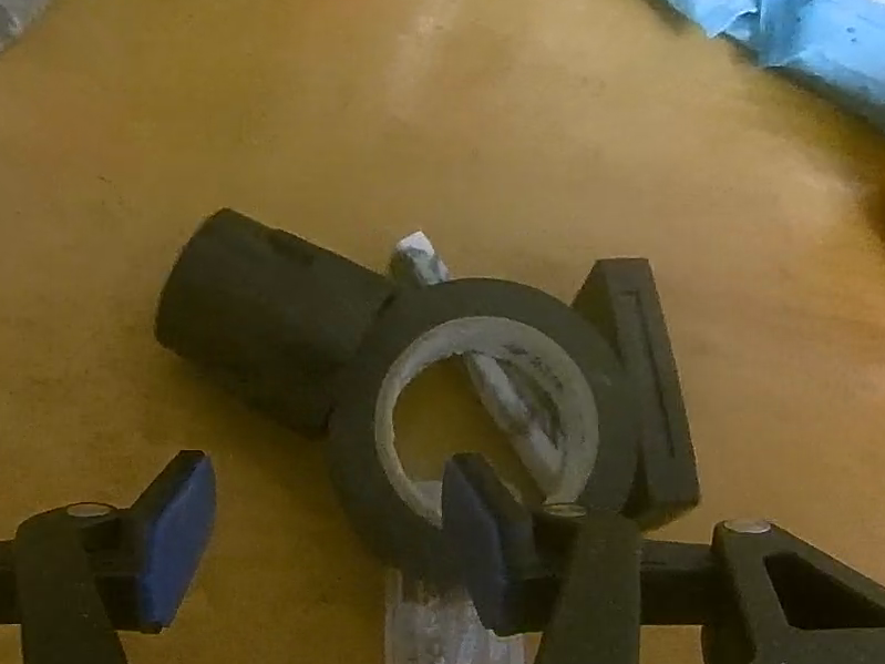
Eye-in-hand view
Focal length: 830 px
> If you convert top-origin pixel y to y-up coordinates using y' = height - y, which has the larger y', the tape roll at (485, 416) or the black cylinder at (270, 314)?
the black cylinder
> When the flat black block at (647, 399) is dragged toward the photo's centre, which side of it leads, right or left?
left
